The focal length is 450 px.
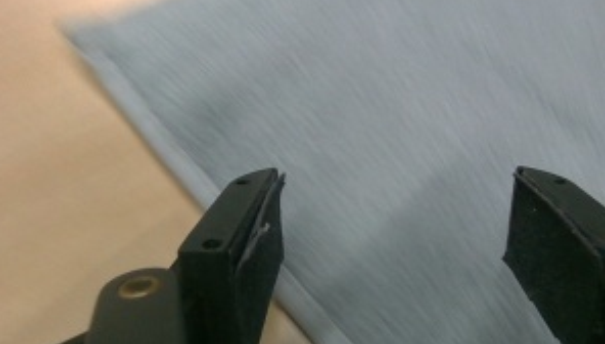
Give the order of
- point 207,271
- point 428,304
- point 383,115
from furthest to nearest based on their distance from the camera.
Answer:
point 383,115
point 428,304
point 207,271

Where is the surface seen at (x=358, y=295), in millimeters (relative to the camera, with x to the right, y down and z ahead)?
(15, 33, 118)

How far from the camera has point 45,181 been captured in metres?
0.135

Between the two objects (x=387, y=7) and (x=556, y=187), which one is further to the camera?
(x=387, y=7)

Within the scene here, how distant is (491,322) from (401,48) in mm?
102

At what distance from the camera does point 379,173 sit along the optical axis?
0.451 feet

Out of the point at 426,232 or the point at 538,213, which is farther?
the point at 426,232

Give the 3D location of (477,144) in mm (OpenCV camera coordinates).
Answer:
(59, -9, 143)

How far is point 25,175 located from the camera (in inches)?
5.36

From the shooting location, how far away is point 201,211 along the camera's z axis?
5.12 inches

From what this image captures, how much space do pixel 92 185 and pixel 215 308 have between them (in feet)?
0.268

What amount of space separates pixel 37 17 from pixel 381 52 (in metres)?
0.123

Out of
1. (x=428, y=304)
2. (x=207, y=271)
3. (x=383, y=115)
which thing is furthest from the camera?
(x=383, y=115)

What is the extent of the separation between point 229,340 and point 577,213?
0.203ft

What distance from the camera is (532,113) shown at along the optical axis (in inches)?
5.92

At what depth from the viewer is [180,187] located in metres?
0.134

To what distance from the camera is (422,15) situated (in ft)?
0.571

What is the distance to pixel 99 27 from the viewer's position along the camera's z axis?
167mm

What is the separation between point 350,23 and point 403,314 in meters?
0.110

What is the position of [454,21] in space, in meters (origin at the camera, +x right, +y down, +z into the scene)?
(0.061, -0.061, 0.173)

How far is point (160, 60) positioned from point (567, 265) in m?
0.139

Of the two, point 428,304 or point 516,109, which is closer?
point 428,304

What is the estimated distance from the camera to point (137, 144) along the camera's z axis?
0.142m
